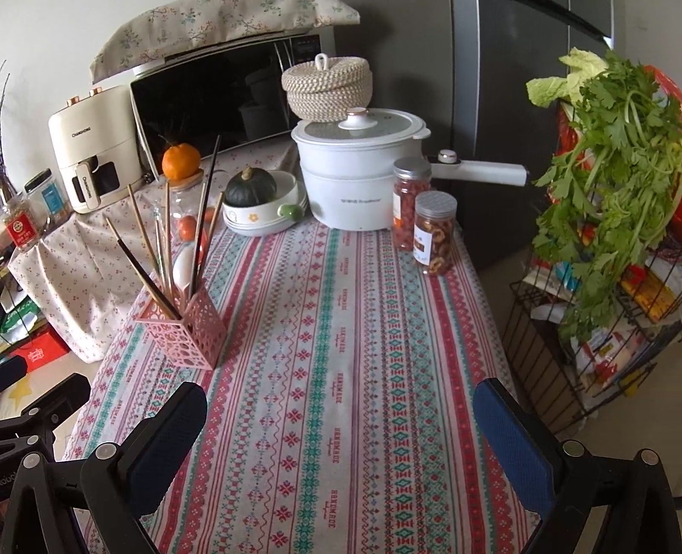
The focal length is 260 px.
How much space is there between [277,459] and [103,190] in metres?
0.741

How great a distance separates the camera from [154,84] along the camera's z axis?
47.7 cm

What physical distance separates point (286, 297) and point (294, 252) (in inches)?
4.25

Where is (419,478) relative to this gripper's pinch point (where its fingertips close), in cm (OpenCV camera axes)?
(7.5, 15.3, 13.1)

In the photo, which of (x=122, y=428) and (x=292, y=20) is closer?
(x=122, y=428)

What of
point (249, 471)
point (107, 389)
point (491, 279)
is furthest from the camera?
point (491, 279)

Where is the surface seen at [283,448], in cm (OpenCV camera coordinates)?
(-6.3, 17.5, 30.3)

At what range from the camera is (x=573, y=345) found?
410 millimetres

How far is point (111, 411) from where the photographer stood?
13.10 inches

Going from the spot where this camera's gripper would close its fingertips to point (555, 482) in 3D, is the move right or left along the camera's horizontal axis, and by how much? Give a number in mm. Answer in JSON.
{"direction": "right", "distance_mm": 51}

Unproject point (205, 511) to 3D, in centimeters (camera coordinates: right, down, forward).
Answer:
(-14.5, 23.9, 24.6)

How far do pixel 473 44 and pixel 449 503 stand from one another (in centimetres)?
73.8

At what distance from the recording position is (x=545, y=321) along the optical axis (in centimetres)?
49.7

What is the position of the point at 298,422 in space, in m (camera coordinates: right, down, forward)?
(-0.049, 0.152, 0.326)

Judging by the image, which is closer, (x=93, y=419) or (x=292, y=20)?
(x=93, y=419)

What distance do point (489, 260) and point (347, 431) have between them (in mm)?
765

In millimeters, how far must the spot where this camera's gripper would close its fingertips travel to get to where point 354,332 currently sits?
287

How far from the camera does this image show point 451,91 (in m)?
0.565

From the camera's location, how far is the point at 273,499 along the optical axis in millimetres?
258

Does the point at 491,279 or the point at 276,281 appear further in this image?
the point at 491,279

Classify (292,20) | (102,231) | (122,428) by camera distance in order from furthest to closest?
(102,231) > (292,20) > (122,428)

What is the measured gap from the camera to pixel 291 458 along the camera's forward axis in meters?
0.294

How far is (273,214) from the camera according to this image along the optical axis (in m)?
0.553

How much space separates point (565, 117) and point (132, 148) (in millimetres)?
915

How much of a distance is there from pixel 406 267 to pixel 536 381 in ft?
1.192

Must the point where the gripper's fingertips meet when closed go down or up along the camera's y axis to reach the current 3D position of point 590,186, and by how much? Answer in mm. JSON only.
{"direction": "up", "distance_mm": 119}

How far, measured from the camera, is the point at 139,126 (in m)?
0.518
